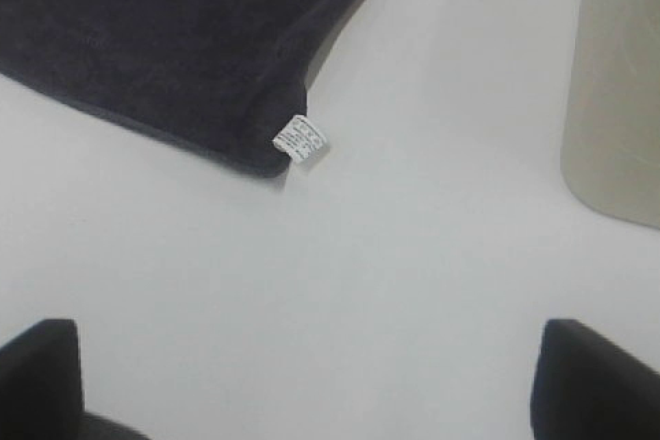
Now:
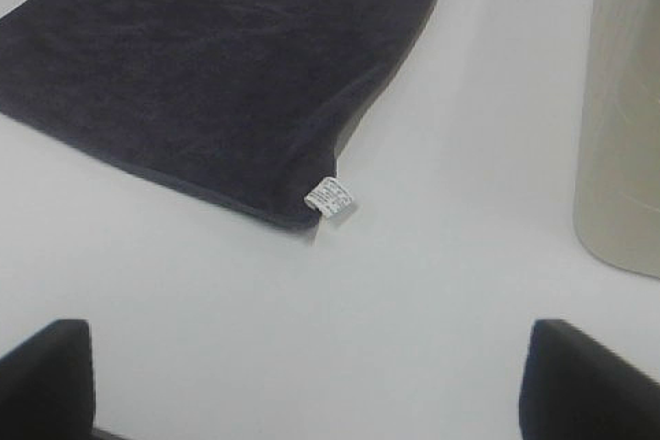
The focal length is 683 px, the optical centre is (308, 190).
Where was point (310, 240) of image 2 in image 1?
[279, 188]
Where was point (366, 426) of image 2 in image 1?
[338, 393]
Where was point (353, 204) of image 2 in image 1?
[326, 146]
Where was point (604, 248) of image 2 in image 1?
[592, 194]
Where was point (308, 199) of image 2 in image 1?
[276, 142]
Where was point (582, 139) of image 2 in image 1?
[576, 66]
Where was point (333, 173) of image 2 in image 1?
[303, 110]
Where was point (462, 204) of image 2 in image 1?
[443, 143]
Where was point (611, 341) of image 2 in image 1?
[593, 295]
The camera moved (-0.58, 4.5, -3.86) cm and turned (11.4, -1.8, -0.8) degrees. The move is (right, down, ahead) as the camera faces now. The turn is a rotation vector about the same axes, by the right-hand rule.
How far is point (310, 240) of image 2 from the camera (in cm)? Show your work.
Same point in image 1: (279, 188)
Lens distortion: small
Corrected for the turn = (279, 188) rotated by (-11.4, 1.8, 0.8) degrees = (299, 325)
Parallax in y = 325 - 240 = 85 px
Pixels from centre = 325 - 190 = 135 px
Depth = (focal length * move down - pixels from centre * move ahead) / parallax = (683 * 4.5 - 135 * (-3.86)) / 85 = (3073.5 - (-521.1)) / 85 = 3594.6 / 85 = 42.3 cm
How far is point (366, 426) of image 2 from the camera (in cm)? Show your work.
Same point in image 1: (338, 393)
Lens distortion: small
Corrected for the turn = (338, 393) rotated by (-11.4, 1.8, 0.8) degrees = (359, 554)
Parallax in y = 554 - 426 = 128 px
Pixels from centre = 554 - 190 = 364 px
Depth = (focal length * move down - pixels from centre * move ahead) / parallax = (683 * 4.5 - 364 * (-3.86)) / 128 = (3073.5 - (-1405.04)) / 128 = 4478.54 / 128 = 35.0 cm
